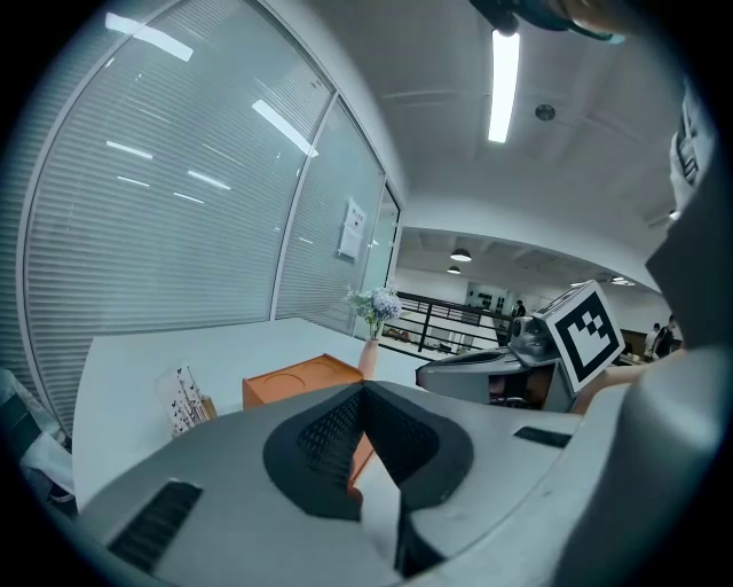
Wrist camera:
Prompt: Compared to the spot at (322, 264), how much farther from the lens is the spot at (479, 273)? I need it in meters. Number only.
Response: 2.65

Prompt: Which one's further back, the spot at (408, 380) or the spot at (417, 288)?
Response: spot at (417, 288)

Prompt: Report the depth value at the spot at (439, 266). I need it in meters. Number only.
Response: 4.29

